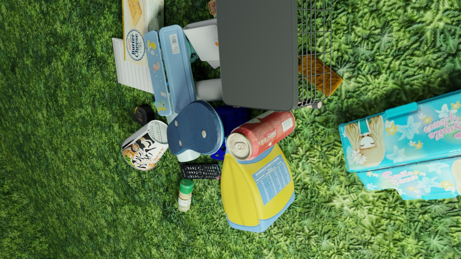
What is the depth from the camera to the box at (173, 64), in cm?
79.3
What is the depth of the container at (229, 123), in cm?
78.0
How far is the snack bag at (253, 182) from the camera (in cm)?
71.6
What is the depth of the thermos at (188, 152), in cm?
89.1
